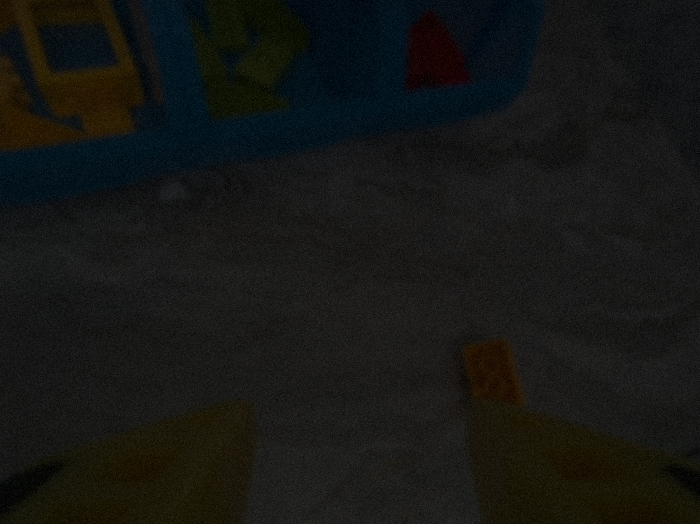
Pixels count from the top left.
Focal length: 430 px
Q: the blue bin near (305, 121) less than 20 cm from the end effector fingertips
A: no
